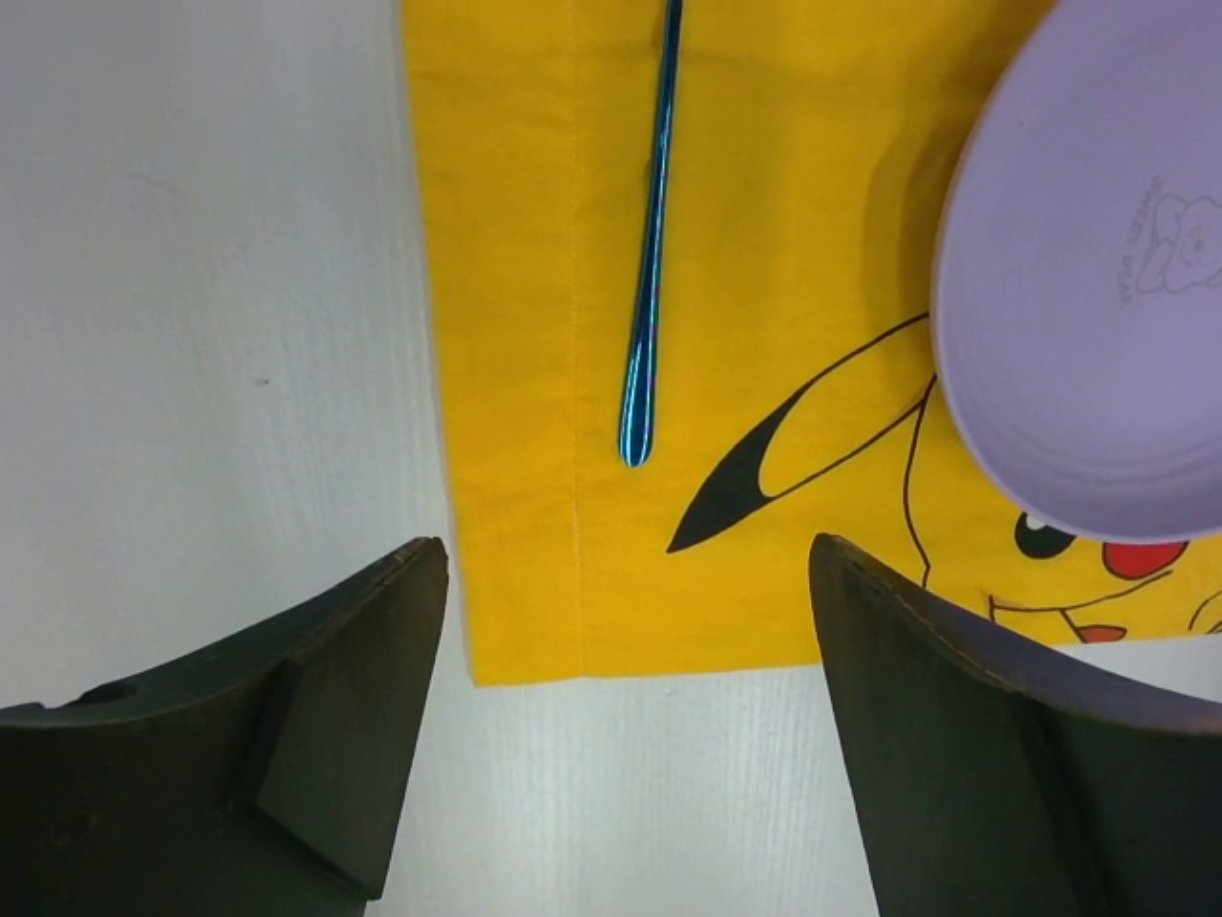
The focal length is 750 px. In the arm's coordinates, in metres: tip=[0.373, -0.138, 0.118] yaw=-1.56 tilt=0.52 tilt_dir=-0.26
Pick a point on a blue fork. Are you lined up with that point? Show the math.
Blue fork: at (638, 409)
Going straight down, the gripper lands at: (582, 410)
Offset right in the picture ≈ 0.019 m
Offset up in the picture ≈ -0.001 m
Picture right, in the arm's axes = (cos(yaw), sin(yaw)) = (cos(-1.56), sin(-1.56)) = (0.011, -1.000)
Picture up, in the arm's axes = (-sin(yaw), cos(yaw)) = (1.000, 0.011)
Move = offset right × picture right + offset up × picture up = 0.019 × (0.011, -1.000) + (-0.001) × (1.000, 0.011) = (-0.001, -0.019) m
Target = tip + move = (0.373, -0.138) + (-0.001, -0.019) = (0.372, -0.157) m
Length of the move = √((-0.001)² + (-0.019)²) = 0.019 m
Lined up (within 0.02 m)? 0.019 < 0.02, so yes
